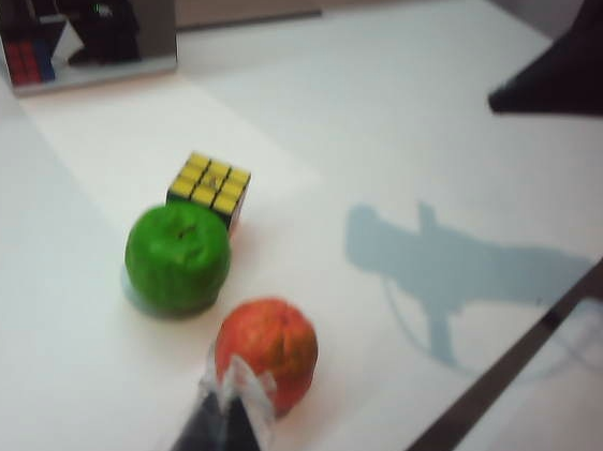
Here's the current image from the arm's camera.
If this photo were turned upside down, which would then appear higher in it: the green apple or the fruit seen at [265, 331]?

The fruit

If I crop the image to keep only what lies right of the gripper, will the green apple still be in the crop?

No

